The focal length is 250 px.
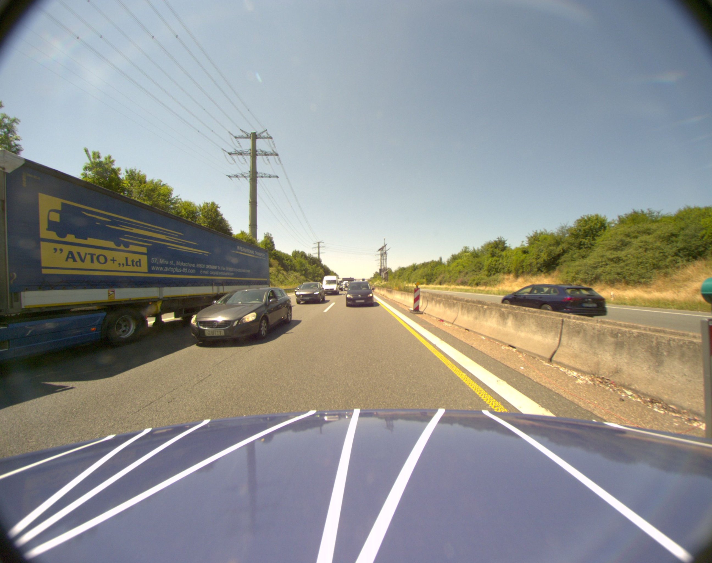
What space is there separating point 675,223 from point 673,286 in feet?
32.8

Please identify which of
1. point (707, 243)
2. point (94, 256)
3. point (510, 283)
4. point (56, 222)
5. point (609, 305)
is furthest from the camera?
point (510, 283)

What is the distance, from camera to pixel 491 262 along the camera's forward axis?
49.6 m

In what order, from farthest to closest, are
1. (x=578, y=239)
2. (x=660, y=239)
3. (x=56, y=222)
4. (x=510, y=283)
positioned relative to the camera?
(x=510, y=283)
(x=578, y=239)
(x=660, y=239)
(x=56, y=222)

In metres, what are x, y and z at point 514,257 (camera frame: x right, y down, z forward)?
(28.01, -4.73, 44.59)

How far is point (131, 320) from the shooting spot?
6850mm

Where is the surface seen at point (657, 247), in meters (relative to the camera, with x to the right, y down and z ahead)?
(27.54, -3.39, 22.96)

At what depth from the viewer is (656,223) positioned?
26344 mm

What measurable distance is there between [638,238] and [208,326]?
37348 mm

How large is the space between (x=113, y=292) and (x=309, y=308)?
33.5 feet

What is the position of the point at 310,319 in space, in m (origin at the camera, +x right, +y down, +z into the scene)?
(-2.16, 1.60, 11.45)

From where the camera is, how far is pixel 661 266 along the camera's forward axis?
22037mm

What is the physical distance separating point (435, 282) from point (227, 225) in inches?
2359

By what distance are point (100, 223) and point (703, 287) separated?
33987 mm

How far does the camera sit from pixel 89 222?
584 centimetres

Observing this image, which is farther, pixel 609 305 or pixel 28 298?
pixel 609 305

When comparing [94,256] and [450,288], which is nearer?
[94,256]

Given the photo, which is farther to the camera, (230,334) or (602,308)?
(602,308)

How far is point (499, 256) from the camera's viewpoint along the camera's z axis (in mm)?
50092

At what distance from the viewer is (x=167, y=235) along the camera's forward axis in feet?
27.2

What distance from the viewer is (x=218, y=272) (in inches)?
440

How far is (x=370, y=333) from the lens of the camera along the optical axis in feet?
26.9

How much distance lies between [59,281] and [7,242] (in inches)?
40.9
